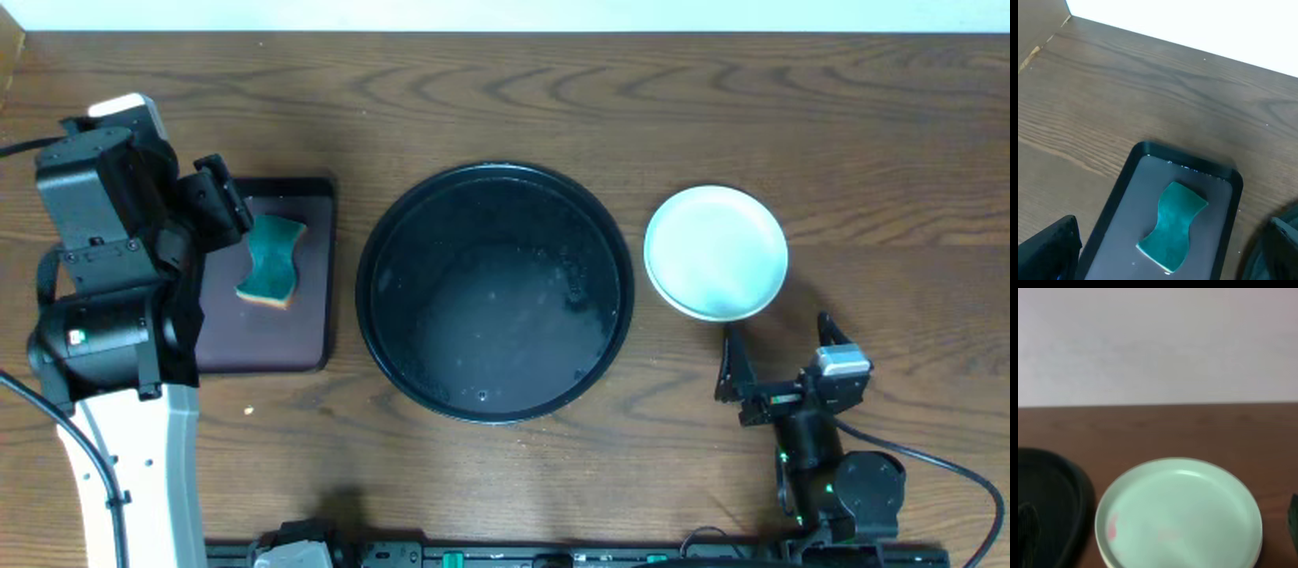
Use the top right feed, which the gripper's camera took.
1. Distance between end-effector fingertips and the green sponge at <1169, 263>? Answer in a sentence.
Measured at the fingertips, my distance to the green sponge at <1169, 263> is 29cm.
